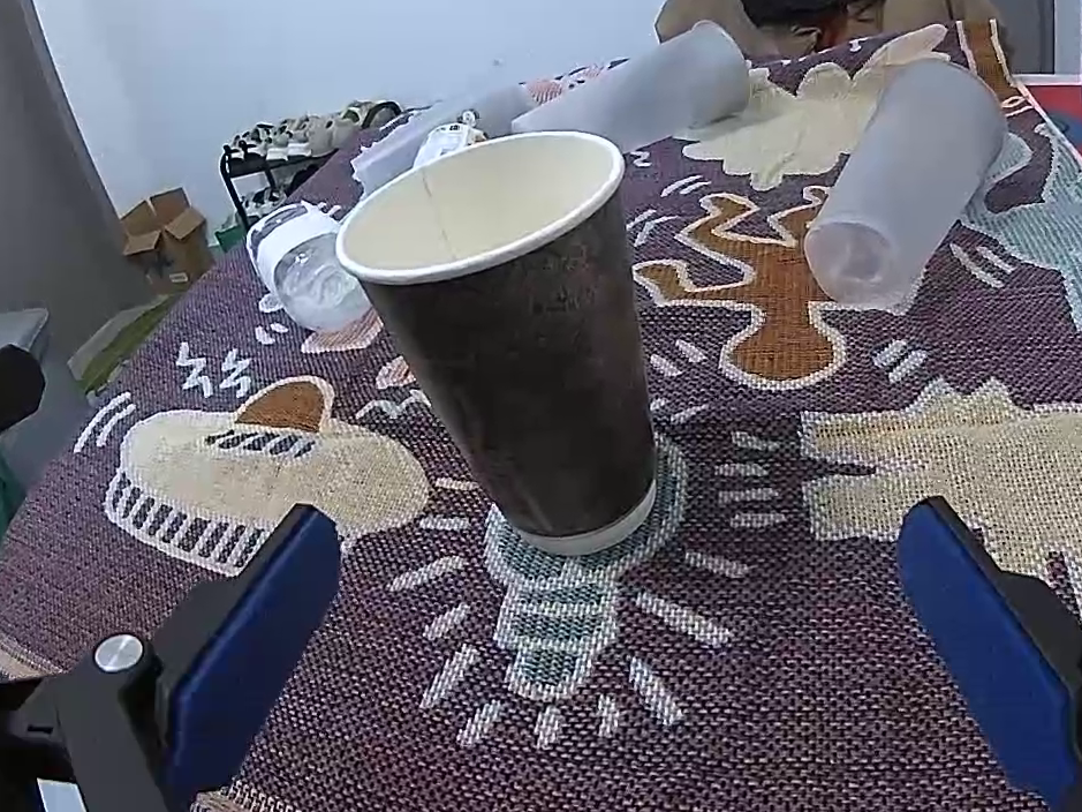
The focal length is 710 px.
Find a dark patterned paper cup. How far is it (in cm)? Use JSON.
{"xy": [490, 257], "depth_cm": 17.1}
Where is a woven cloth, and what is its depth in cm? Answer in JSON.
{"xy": [695, 762], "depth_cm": 17.7}
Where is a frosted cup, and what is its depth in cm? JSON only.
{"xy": [932, 137], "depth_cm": 35.2}
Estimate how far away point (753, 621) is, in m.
0.215
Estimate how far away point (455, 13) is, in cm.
191.1
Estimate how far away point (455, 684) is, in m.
0.216
